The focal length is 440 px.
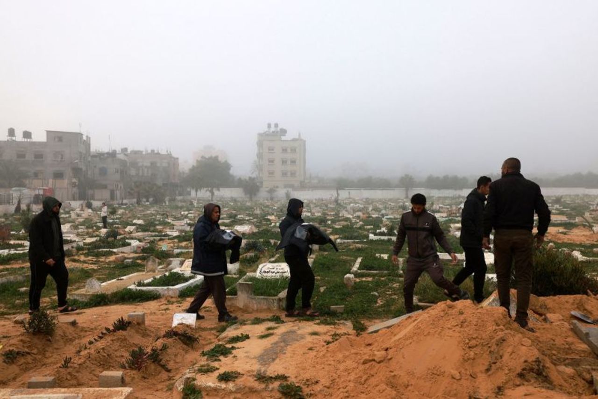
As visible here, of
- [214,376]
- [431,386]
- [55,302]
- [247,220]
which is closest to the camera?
[431,386]

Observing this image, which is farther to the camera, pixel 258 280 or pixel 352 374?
pixel 258 280

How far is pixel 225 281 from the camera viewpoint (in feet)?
32.1

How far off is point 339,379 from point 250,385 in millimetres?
784

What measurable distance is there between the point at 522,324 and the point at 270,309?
3.69 m

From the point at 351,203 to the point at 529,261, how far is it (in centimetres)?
4830

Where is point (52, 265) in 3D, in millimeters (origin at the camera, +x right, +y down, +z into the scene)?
(-3719, 996, 6637)

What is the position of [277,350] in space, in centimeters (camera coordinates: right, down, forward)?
(-23, 164, 477)

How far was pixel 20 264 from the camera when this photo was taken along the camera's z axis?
508 inches

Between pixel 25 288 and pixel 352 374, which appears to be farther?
pixel 25 288

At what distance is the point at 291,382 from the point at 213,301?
4.29 m

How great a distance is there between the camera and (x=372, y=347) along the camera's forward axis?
14.5ft

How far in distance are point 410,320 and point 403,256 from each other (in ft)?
29.0

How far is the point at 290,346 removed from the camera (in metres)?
4.89

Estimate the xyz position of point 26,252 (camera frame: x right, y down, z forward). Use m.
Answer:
(-9.05, 1.75, 14.63)

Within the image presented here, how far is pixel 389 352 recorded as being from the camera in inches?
159

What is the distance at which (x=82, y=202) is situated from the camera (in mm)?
43656

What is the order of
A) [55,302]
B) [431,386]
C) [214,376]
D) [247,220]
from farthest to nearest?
[247,220] → [55,302] → [214,376] → [431,386]

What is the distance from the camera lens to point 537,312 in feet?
17.4

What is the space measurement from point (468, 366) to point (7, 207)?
130 ft

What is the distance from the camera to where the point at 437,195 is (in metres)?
78.8

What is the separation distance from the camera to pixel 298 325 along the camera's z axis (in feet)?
19.0

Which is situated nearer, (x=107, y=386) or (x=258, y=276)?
(x=107, y=386)
